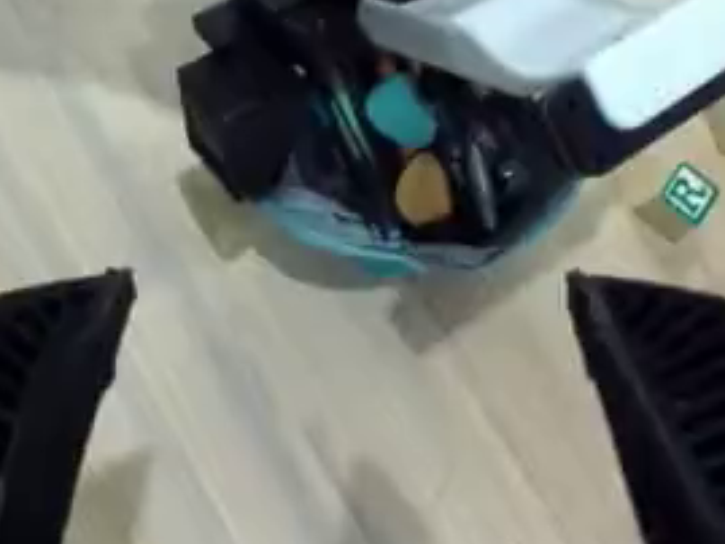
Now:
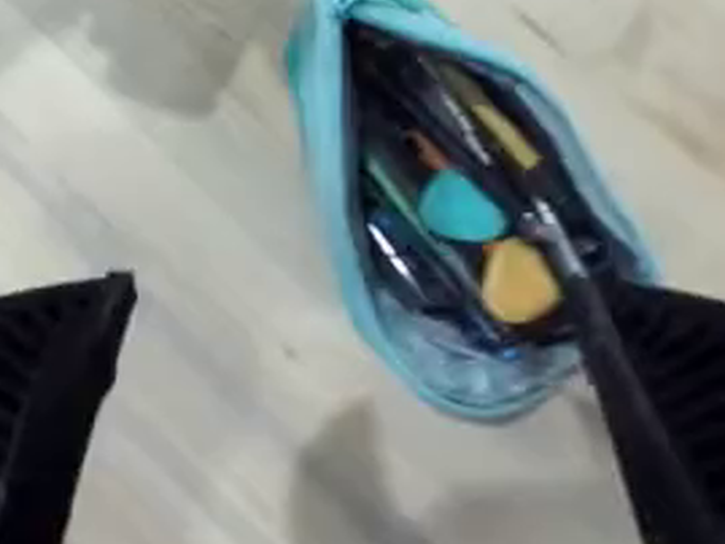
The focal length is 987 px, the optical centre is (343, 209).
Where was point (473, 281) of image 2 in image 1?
[384, 180]
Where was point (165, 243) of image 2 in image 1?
[113, 57]
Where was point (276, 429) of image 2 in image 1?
[167, 255]
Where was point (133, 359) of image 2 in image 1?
[49, 151]
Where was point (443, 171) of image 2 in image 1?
[393, 78]
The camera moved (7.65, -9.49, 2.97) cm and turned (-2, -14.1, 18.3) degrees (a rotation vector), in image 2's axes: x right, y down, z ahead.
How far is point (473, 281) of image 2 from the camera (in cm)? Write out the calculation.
Match in image 1: (384, 180)
Lens distortion: small
Corrected for the turn = (384, 180) rotated by (2, 14.1, -18.3) degrees = (613, 92)
Parallax in y = 92 - 281 = -189 px
Pixels from centre = 92 - 209 = -117 px
Depth = (focal length · move down - pixels from centre · move ahead) / parallax = (987 · (-9.49) - (-117) · 2.97) / (-189) = (-9366.63 - (-347.49)) / (-189) = -9019.14 / (-189) = 47.7 cm
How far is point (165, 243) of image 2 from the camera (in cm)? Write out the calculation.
Match in image 1: (113, 57)
Lens distortion: small
Corrected for the turn = (113, 57) rotated by (2, 14.1, -18.3) degrees = (315, 67)
Parallax in y = 67 - 243 = -176 px
Pixels from centre = 67 - 209 = -142 px
Depth = (focal length · move down - pixels from centre · move ahead) / parallax = (987 · (-9.49) - (-142) · 2.97) / (-176) = (-9366.63 - (-421.74)) / (-176) = -8944.89 / (-176) = 50.8 cm
